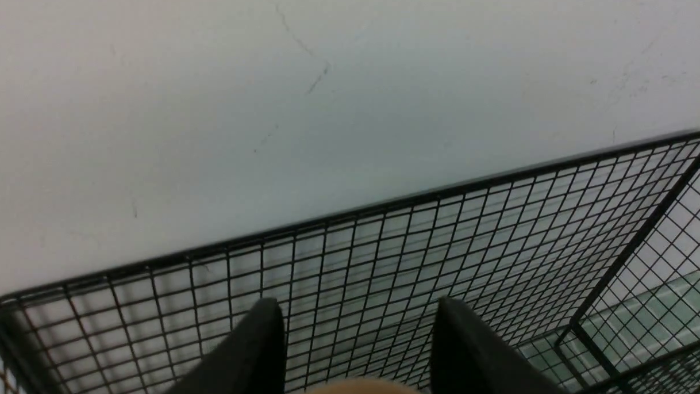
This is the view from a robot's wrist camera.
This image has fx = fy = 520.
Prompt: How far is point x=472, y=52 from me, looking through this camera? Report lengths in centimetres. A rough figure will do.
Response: Approximately 18cm

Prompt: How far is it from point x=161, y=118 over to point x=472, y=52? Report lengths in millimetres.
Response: Approximately 102mm

